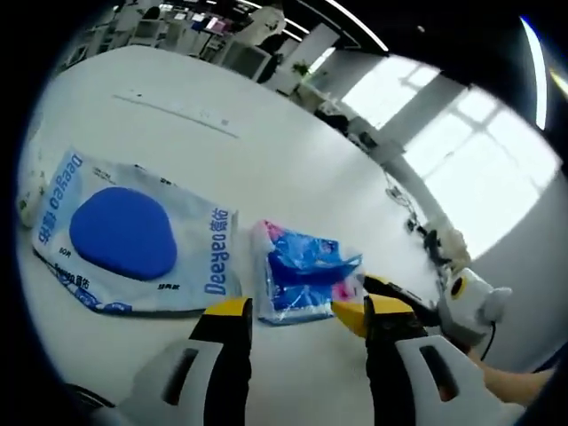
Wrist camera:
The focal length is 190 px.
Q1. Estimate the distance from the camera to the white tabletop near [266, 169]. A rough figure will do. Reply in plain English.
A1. Around 29 centimeters.

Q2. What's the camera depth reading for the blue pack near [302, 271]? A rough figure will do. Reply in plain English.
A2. Somewhere near 18 centimeters.

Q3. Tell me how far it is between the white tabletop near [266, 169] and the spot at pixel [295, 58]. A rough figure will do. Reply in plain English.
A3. I get 474 centimeters.

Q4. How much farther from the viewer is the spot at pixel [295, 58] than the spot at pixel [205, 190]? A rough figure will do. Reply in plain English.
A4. Roughly 304 centimeters farther from the camera.

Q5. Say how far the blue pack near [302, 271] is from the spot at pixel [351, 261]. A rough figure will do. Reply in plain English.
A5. roughly 7 centimeters

